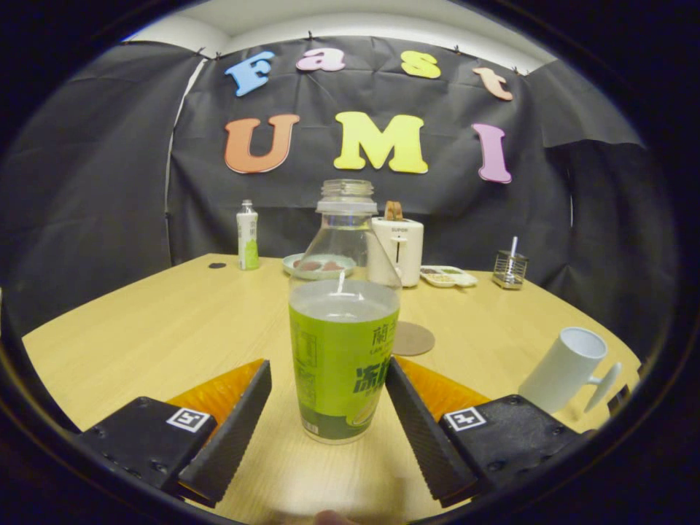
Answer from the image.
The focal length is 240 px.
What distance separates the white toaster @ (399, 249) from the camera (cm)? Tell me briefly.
The white toaster @ (399, 249) is at a depth of 50.8 cm.
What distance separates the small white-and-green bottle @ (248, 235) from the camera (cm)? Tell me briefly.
The small white-and-green bottle @ (248, 235) is at a depth of 57.1 cm.
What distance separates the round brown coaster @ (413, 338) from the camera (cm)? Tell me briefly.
The round brown coaster @ (413, 338) is at a depth of 30.8 cm.
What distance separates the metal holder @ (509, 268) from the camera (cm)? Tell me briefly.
The metal holder @ (509, 268) is at a depth of 54.4 cm.
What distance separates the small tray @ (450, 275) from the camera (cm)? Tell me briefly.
The small tray @ (450, 275) is at a depth of 60.0 cm.
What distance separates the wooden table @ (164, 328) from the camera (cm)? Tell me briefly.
The wooden table @ (164, 328) is at a depth of 24.9 cm.
